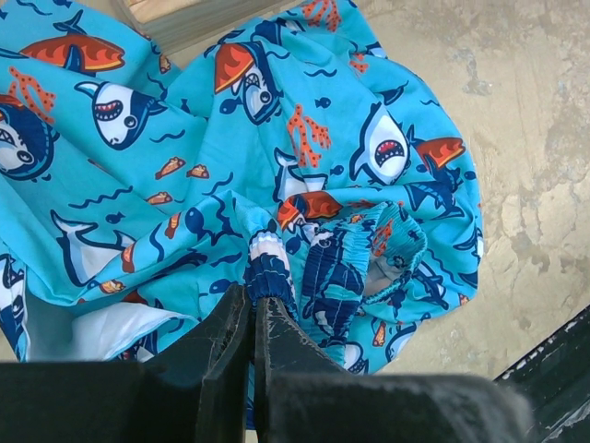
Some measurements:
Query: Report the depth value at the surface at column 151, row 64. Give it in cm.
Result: 32.1 centimeters
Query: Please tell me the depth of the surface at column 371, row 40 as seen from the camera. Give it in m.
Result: 0.379 meters
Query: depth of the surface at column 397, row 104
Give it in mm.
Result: 334 millimeters
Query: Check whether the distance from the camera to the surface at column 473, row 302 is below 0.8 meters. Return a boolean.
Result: true
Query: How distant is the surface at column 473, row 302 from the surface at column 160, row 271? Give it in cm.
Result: 28.3 centimeters
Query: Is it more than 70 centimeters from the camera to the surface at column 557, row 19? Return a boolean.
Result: false
